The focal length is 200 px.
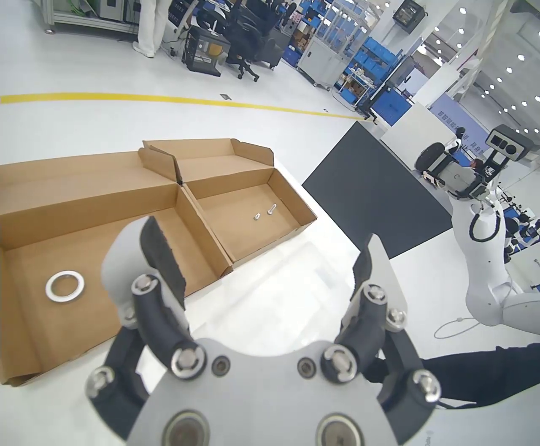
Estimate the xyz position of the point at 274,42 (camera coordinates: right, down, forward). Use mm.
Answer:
(199, -3413, 3605)

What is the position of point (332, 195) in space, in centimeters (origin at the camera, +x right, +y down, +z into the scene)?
(45.6, -19.9, 133.2)

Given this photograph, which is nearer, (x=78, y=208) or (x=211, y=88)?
(x=78, y=208)

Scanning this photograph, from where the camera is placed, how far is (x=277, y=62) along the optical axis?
4.281 metres

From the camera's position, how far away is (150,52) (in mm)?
2257

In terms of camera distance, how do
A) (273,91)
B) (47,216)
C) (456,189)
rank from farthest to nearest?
(273,91) → (456,189) → (47,216)

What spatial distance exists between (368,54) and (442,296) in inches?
230.72

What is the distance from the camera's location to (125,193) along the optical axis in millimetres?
374

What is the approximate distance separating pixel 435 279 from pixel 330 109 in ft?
13.893

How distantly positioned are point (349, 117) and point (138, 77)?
16.469 ft

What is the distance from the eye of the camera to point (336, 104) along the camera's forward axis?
5.373 m

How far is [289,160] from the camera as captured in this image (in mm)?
2521

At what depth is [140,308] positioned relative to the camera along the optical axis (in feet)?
0.229

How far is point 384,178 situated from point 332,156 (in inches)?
12.98

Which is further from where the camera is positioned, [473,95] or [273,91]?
[473,95]

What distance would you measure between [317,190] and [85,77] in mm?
2195

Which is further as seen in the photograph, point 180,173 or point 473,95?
point 473,95

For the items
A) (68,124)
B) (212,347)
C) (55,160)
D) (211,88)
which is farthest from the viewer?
(211,88)

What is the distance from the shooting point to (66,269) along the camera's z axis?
31.0 centimetres

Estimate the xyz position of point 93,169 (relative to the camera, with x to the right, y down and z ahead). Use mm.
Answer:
(-422, -140, 482)

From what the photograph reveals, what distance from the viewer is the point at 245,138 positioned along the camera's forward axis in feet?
7.577

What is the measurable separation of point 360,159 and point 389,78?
5893 mm

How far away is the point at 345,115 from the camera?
5170 millimetres
